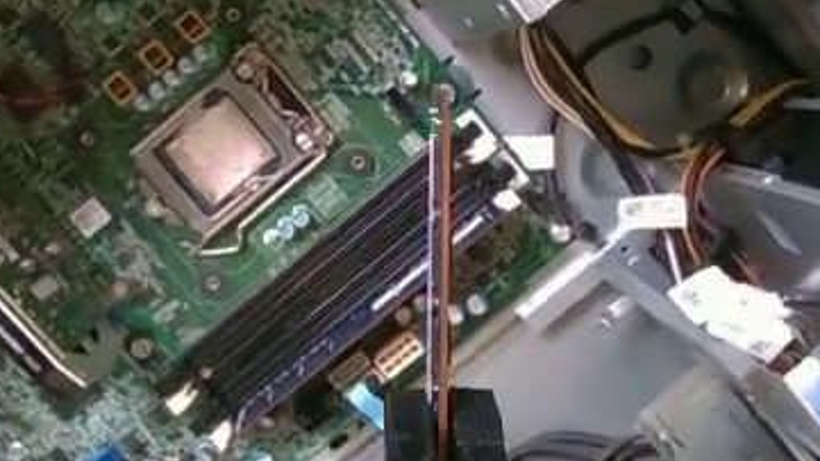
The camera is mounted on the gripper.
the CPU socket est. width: 67 millimeters.
